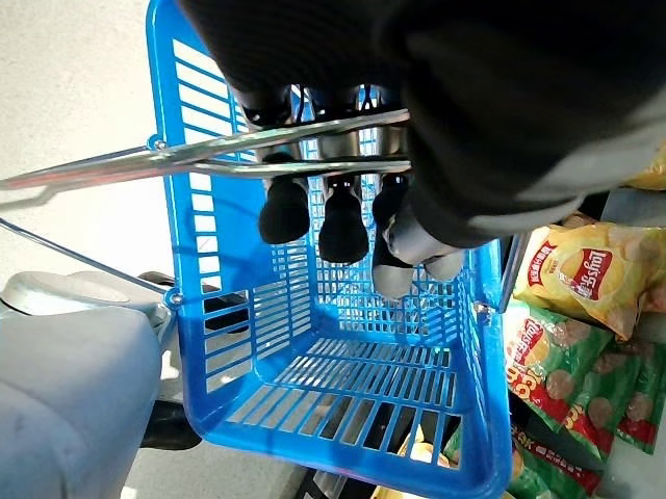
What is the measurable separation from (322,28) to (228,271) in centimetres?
29.8

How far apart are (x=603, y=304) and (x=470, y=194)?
1.992 feet

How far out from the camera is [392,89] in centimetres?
9.7

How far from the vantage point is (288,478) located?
0.985m

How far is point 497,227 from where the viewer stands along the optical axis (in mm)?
74

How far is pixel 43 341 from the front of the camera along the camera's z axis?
0.215 metres

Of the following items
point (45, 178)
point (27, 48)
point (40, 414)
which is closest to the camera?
point (45, 178)

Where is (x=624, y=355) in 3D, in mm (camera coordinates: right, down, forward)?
(488, 149, 559)

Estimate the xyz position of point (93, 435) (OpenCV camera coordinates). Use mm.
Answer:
(-143, 97, 189)

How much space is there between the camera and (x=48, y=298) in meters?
0.296

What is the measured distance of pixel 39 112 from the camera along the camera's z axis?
2.510 ft

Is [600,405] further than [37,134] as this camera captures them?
No

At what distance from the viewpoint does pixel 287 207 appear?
119 mm

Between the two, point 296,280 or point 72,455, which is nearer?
point 72,455

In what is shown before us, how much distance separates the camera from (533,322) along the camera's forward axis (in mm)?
578

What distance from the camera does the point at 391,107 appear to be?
10.5 centimetres

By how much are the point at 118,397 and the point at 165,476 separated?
82.0cm

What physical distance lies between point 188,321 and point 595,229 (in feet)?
2.142

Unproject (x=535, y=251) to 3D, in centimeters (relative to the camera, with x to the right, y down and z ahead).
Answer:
(37.8, -3.3, 63.3)

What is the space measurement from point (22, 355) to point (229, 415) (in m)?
0.170

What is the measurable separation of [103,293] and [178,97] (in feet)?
0.767

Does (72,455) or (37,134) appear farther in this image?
(37,134)

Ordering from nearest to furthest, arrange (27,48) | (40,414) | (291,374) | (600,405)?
(40,414)
(291,374)
(600,405)
(27,48)
